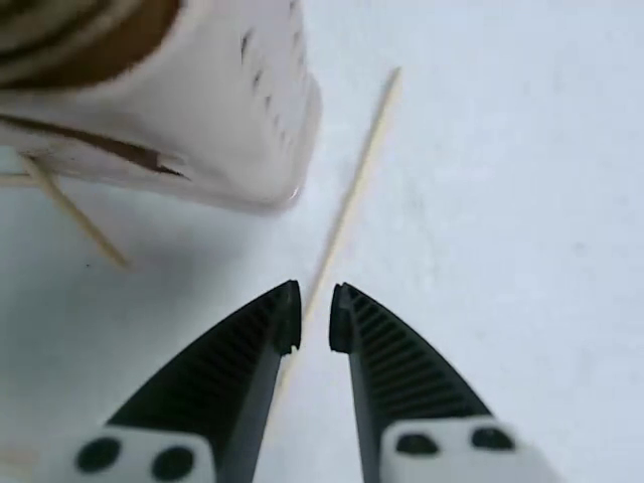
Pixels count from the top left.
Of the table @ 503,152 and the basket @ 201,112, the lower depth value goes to the basket.
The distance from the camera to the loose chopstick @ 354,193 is 22.0 centimetres.
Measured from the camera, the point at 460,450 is 7.5 centimetres away.
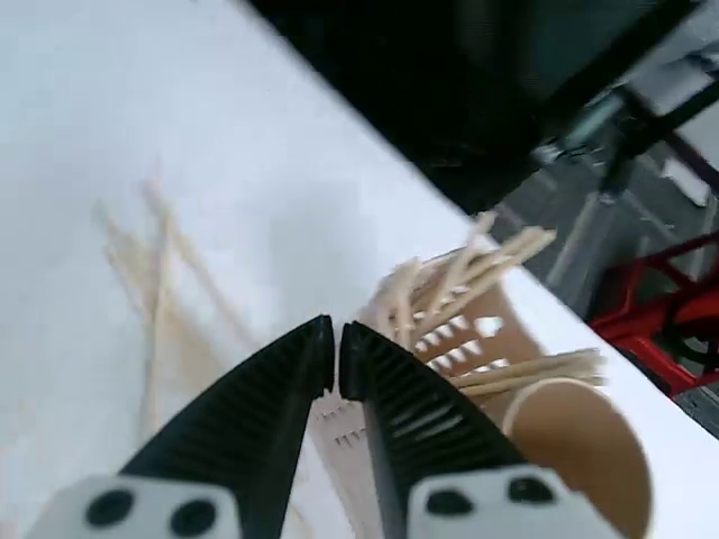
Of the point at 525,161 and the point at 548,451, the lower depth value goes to the point at 548,451.
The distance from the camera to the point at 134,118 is 38.3 centimetres.
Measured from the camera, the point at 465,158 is 81.4 centimetres away.
